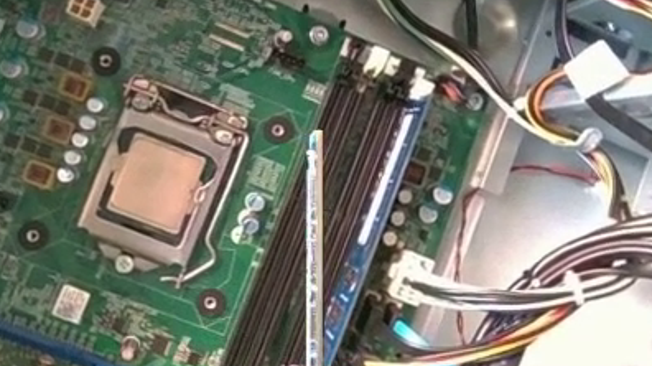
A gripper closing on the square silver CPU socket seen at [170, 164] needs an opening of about 0.051 metres.
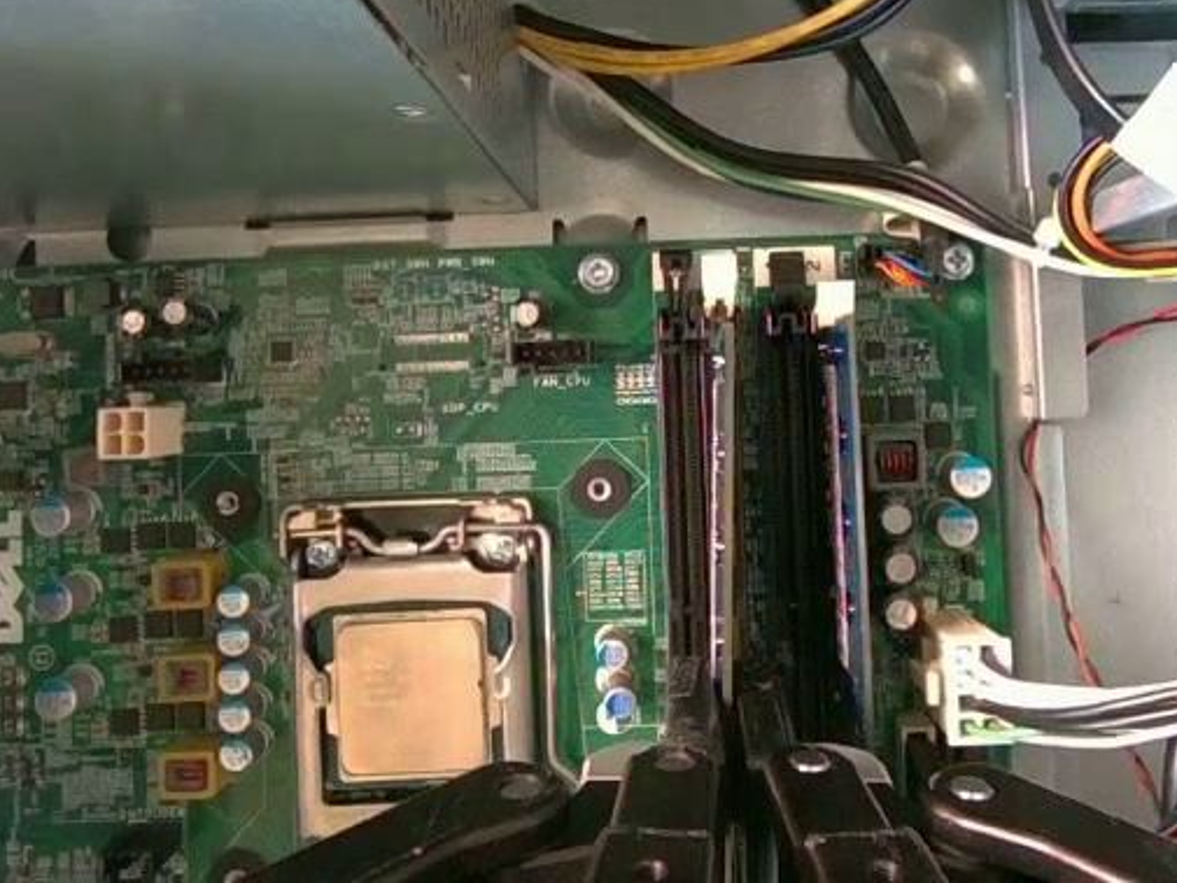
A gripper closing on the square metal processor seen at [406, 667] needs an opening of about 0.030 metres.
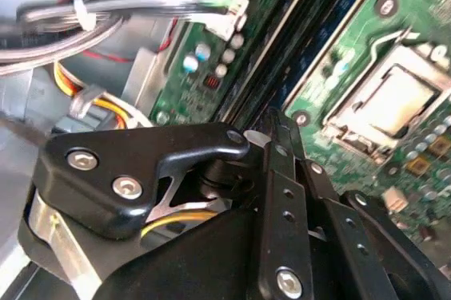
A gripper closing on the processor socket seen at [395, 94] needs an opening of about 0.068 metres.
